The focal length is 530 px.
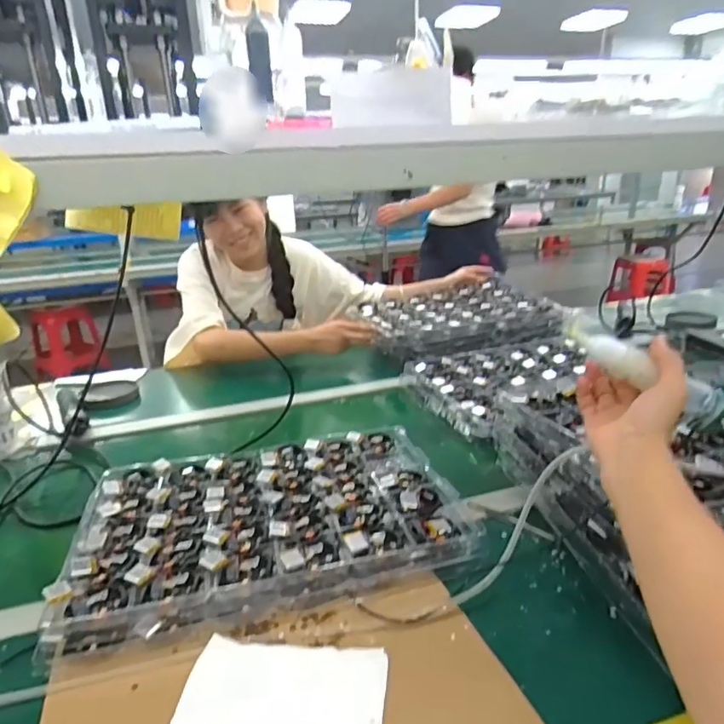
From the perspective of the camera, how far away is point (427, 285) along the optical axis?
1.469 m

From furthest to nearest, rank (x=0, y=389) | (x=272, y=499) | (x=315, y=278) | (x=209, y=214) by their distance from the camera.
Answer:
(x=315, y=278), (x=209, y=214), (x=0, y=389), (x=272, y=499)

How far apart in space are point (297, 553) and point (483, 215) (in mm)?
2069

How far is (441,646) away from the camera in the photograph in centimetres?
48.2

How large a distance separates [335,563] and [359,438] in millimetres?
272

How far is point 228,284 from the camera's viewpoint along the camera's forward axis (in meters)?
1.357

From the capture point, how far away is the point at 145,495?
69.3 centimetres

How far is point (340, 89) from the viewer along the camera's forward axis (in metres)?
0.587

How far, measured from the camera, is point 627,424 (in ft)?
1.386

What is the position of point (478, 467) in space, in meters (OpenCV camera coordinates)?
(0.181, 0.163, 0.826)

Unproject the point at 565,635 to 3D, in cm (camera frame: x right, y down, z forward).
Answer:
(18.8, 25.2, 49.0)

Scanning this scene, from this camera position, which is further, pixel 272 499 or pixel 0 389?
pixel 0 389

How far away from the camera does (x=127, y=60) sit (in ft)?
1.923

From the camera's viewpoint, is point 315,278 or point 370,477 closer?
point 370,477

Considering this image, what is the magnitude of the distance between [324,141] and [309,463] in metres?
0.421

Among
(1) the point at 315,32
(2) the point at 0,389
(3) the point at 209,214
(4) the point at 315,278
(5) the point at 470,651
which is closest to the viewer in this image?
(5) the point at 470,651

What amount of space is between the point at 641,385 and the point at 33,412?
43.66 inches

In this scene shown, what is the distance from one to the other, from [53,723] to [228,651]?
143 mm

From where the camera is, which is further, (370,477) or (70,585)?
(370,477)

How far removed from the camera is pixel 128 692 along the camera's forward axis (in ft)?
1.489

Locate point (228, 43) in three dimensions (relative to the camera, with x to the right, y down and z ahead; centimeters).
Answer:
(-14.6, -34.8, 58.0)

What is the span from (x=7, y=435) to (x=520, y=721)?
0.872 m

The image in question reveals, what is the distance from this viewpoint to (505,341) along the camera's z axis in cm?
125.8
